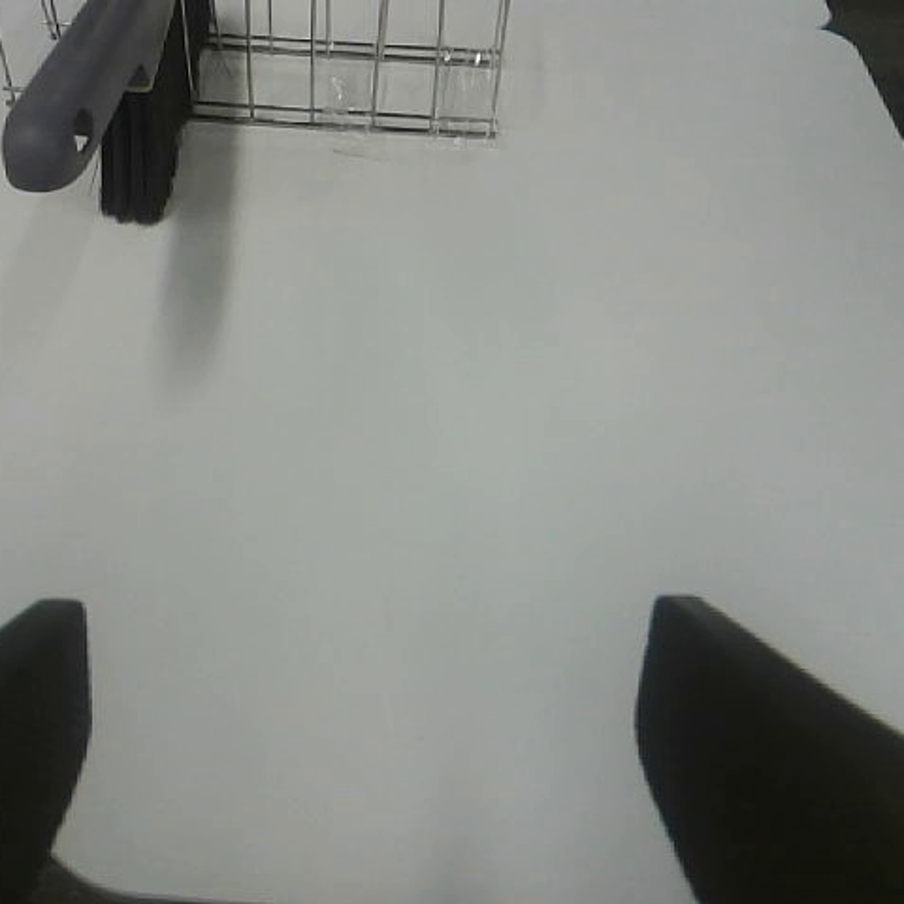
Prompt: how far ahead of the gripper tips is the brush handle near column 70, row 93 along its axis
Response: 27.8cm

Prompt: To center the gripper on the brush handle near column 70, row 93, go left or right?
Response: left

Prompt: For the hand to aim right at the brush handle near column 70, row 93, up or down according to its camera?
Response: up

